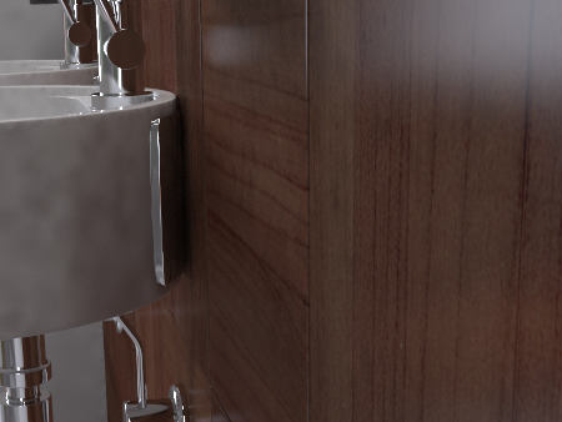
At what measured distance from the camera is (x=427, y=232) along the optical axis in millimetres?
414

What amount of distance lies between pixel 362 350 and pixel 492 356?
14 cm

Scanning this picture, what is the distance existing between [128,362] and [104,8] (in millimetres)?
804

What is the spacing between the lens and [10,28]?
2.04 metres

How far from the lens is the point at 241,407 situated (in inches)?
31.0

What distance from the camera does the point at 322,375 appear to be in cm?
57

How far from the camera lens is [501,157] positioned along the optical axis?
0.35 meters

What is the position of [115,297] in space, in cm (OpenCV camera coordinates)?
(-13, 7, 89)

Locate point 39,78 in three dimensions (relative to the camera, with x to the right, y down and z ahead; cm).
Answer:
(-31, -17, 143)

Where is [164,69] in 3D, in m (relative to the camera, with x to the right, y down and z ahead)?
(-0.11, -0.14, 1.08)

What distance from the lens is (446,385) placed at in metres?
0.40

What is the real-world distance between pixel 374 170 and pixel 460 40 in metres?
0.10

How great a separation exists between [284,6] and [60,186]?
30cm

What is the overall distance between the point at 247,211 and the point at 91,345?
152 cm

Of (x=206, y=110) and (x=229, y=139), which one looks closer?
(x=229, y=139)

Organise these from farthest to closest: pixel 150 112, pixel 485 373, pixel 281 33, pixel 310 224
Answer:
pixel 150 112
pixel 281 33
pixel 310 224
pixel 485 373

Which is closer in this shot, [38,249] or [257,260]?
[257,260]

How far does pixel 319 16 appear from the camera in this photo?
0.54 metres

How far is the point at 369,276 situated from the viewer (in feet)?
1.59

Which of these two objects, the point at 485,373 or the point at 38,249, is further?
the point at 38,249

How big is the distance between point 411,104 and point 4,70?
145cm

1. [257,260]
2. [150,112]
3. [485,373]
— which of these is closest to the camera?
[485,373]

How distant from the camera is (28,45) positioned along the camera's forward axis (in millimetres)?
2053
